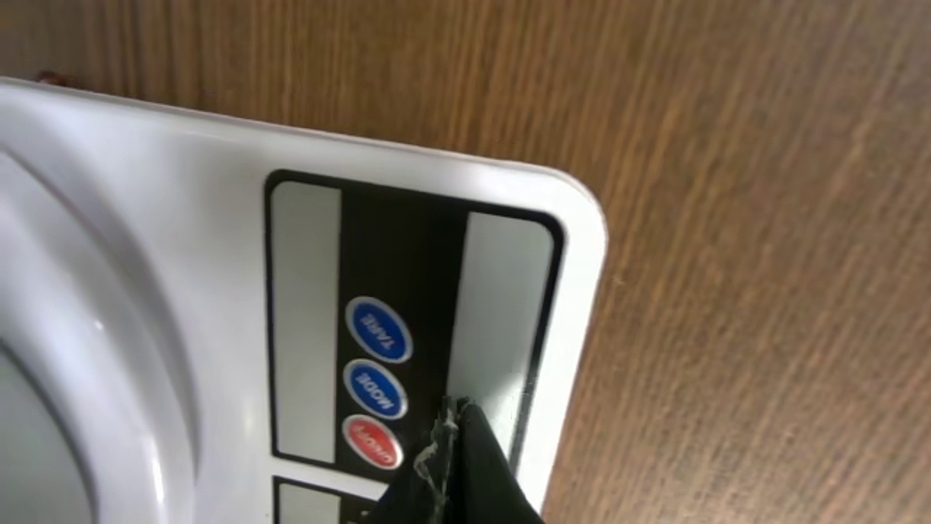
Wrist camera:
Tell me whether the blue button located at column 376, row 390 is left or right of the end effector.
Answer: left
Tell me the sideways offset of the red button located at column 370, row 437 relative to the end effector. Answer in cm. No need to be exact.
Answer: 2 to the left
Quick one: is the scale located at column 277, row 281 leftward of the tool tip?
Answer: yes
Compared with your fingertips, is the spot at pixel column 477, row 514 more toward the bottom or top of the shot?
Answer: bottom
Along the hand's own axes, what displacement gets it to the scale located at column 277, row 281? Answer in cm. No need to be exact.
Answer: 4 to the left / 3 up / 1 forward
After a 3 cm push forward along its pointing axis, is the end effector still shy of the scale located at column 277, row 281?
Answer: no
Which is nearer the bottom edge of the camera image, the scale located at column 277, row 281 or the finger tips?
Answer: the finger tips
